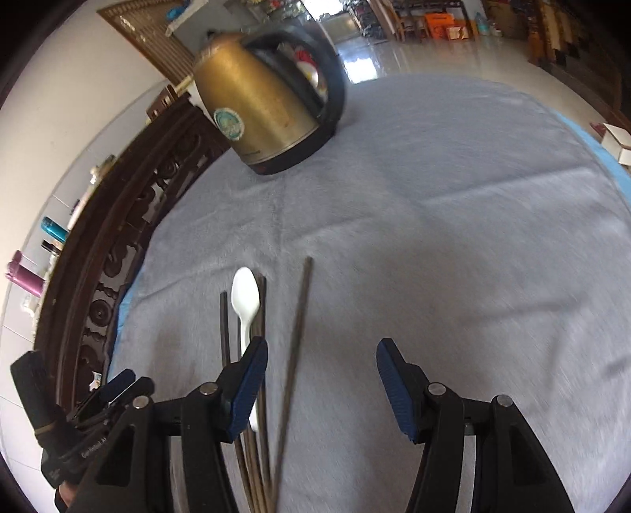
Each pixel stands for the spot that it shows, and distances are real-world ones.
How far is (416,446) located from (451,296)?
0.340 feet

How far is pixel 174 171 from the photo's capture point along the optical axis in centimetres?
55.8

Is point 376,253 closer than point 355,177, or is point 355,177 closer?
point 376,253

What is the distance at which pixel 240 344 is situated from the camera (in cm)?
20.9

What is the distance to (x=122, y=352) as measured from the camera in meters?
0.331

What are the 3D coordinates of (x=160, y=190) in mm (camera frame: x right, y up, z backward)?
(-429, 237, -516)

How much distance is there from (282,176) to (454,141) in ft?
0.723

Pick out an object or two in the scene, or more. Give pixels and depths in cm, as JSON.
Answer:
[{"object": "spoon", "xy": [245, 296], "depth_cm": 21.7}]

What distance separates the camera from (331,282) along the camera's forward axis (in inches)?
7.78

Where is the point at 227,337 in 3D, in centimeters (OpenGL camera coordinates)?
(-9.3, -5.9, -22.6)

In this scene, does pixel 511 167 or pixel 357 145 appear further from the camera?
pixel 357 145

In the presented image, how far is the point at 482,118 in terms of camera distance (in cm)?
19.6

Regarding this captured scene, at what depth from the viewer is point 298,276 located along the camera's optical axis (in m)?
0.216

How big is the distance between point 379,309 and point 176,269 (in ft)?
1.061

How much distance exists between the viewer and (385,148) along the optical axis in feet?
0.785

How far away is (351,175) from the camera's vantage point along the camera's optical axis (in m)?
0.243

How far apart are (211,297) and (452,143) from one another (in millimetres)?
323

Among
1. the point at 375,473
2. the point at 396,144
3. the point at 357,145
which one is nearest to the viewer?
the point at 375,473
